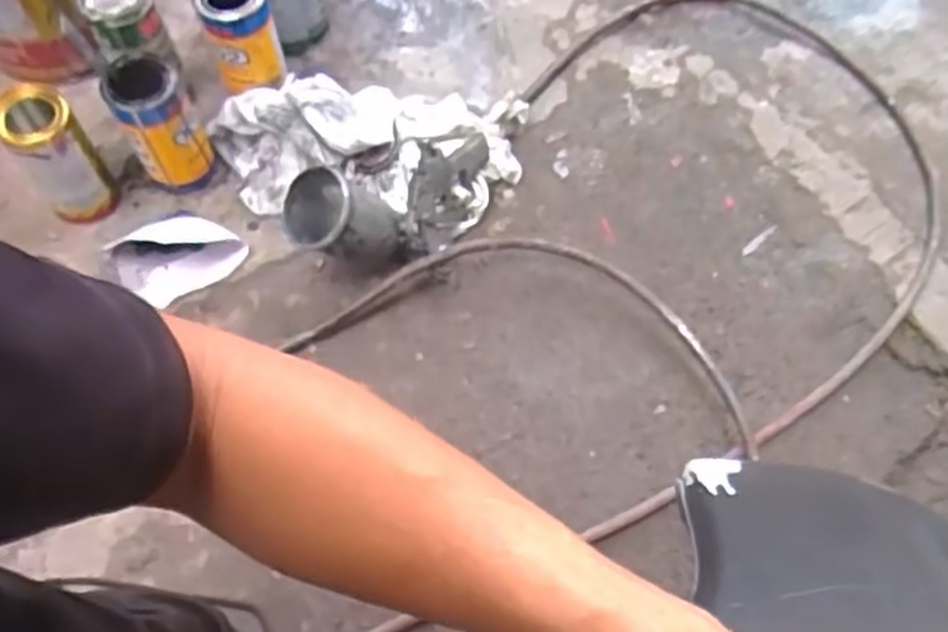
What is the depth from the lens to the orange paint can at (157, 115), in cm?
83.8
